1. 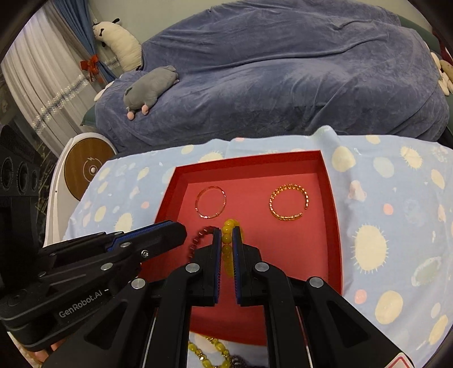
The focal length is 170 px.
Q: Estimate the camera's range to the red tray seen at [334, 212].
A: 16.7 centimeters
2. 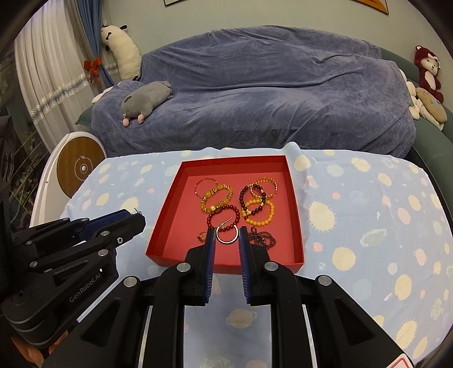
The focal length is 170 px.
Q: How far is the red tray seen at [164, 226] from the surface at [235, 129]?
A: 68.9 centimeters
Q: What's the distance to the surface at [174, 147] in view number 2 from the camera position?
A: 100.1 centimeters
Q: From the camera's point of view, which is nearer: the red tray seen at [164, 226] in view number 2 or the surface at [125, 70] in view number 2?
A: the red tray seen at [164, 226] in view number 2
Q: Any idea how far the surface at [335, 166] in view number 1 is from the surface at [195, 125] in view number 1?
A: 73.2 centimeters
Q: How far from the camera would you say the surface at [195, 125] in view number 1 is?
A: 83.0 centimeters
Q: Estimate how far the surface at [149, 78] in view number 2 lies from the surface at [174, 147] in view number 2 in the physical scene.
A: 91.2 centimeters
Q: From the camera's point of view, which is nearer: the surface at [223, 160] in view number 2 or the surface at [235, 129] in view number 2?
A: the surface at [223, 160] in view number 2
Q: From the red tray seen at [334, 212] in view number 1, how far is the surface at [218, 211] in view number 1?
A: 17.1 centimeters
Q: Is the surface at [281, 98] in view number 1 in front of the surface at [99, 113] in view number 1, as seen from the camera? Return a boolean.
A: true
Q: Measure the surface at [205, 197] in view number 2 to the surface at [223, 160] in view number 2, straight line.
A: 9.2 centimeters
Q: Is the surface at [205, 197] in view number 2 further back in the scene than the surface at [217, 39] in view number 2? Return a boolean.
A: false
